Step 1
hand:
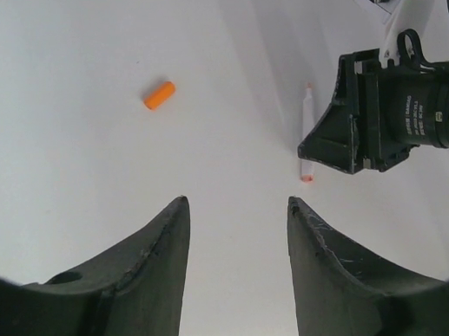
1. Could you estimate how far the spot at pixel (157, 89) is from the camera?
35.1 centimetres
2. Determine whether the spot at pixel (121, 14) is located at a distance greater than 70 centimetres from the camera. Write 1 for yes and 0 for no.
0
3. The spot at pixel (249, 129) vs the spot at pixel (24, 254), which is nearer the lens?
the spot at pixel (24, 254)
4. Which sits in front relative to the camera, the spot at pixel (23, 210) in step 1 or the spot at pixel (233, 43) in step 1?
the spot at pixel (23, 210) in step 1
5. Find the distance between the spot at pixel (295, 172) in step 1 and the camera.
38.8 centimetres
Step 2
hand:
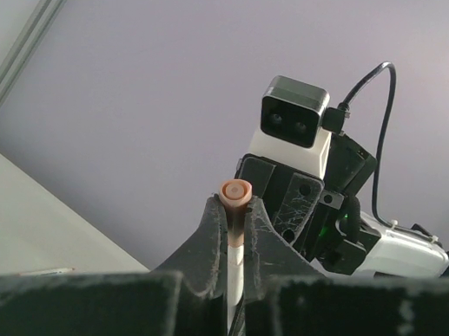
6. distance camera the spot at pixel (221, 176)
83.4 centimetres
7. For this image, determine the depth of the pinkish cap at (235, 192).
13.1 centimetres
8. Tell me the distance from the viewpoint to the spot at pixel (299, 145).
26.4 centimetres
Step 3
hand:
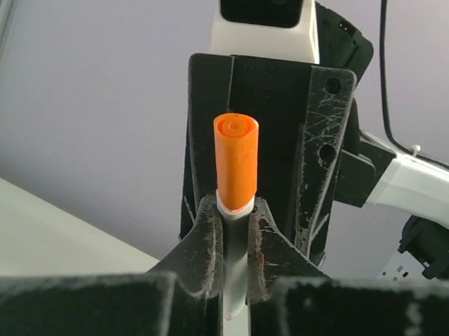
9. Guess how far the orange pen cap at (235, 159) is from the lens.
10.4 centimetres
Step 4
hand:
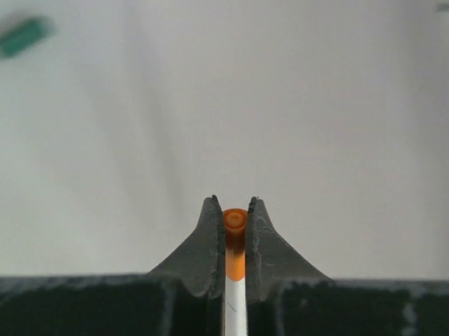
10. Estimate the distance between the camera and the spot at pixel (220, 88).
27.9 centimetres
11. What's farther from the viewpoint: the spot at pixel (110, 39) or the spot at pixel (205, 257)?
the spot at pixel (110, 39)
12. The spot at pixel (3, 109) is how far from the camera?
20.4 centimetres
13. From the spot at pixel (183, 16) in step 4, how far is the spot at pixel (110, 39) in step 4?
5.7 centimetres
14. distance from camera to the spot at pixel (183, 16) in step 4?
26.1 centimetres
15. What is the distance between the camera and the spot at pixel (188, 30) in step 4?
26.4 centimetres
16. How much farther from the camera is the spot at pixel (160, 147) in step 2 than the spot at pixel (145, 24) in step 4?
59.5 centimetres
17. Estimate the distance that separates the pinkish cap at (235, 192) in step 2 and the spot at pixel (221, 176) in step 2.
70.3 centimetres
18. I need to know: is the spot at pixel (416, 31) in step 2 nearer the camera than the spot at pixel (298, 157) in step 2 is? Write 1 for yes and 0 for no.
0
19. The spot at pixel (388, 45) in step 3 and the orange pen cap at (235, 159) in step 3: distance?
67.1 centimetres
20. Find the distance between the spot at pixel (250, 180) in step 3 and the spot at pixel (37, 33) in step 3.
79.1 centimetres
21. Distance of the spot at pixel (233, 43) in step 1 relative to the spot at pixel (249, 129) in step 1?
9.5 centimetres
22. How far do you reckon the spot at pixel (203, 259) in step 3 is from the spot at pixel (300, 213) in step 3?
8.1 centimetres
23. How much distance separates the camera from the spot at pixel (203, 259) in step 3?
8.7 centimetres
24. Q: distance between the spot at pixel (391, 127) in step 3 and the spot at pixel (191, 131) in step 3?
63.4 centimetres
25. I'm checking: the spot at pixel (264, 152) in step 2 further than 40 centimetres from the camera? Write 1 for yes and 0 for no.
0
